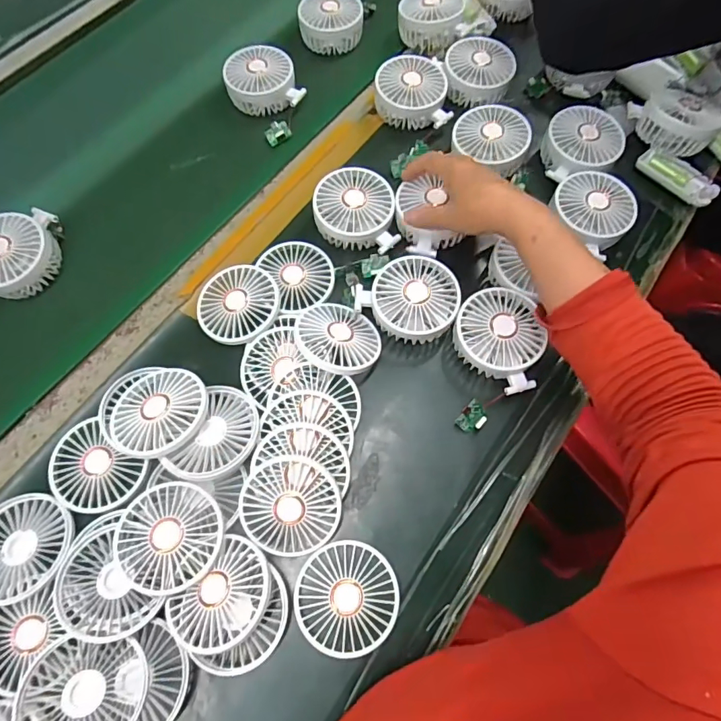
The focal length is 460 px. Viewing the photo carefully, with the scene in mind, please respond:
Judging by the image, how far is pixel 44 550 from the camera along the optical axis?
1.303ft

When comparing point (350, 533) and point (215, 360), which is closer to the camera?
point (350, 533)

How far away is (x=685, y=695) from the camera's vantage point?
0.614 ft

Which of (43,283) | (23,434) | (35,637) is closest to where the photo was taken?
(35,637)

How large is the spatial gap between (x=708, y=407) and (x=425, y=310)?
23.6 cm

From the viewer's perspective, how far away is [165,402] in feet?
1.351

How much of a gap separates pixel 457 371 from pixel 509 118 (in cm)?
29.9

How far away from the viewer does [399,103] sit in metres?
0.540

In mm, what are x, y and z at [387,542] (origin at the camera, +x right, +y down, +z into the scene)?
(24, 165, 415)

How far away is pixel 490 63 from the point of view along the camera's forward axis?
55.2 centimetres

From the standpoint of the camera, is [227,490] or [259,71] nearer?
[227,490]

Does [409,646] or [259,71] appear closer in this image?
[409,646]

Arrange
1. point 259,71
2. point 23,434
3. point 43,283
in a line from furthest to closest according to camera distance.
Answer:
point 259,71 > point 43,283 > point 23,434

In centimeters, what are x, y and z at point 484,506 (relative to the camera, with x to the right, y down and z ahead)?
(11.5, 13.5, 42.3)

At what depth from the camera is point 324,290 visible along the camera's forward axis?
48.7 cm

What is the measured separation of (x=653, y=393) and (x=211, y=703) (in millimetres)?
427

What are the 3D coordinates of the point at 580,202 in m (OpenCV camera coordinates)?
(0.236, -0.169, 0.489)

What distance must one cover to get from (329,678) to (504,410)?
0.283 m

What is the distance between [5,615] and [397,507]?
1.111 feet

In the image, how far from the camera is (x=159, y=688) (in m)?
0.368

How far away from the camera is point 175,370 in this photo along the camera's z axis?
433 mm

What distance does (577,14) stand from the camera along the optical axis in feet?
1.446

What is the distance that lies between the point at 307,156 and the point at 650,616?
1.795ft
